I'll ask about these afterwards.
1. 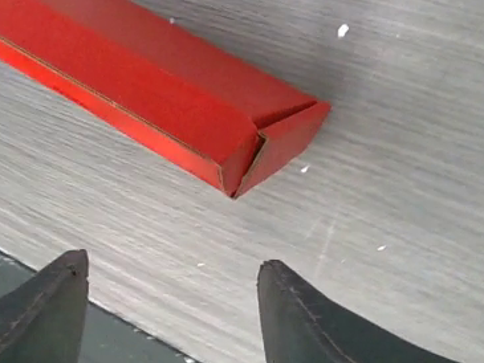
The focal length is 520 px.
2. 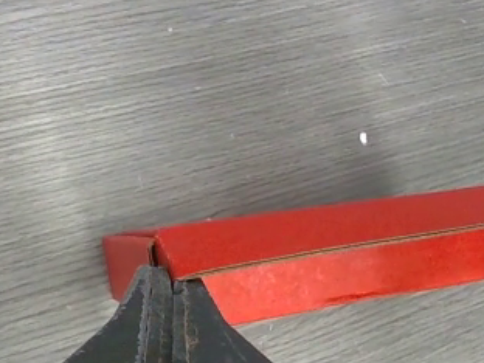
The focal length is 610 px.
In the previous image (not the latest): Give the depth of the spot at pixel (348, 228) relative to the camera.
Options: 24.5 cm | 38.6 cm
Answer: 24.5 cm
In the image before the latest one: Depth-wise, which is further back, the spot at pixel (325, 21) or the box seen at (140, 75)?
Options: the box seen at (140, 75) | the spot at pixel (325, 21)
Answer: the spot at pixel (325, 21)
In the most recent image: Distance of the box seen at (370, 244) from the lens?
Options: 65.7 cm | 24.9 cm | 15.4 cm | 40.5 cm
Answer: 15.4 cm
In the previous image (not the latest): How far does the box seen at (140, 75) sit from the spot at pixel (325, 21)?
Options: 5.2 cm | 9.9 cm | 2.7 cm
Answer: 9.9 cm
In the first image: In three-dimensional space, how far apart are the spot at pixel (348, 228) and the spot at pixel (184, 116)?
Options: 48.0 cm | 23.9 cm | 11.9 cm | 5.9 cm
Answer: 11.9 cm
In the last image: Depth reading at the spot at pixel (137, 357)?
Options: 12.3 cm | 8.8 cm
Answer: 8.8 cm
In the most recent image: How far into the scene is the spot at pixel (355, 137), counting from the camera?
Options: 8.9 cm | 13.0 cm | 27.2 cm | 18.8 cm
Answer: 27.2 cm
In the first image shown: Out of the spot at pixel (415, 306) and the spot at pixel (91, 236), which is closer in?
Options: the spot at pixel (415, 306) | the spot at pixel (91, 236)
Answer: the spot at pixel (415, 306)
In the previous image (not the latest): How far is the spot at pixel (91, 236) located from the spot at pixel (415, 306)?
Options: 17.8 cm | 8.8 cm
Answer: 17.8 cm
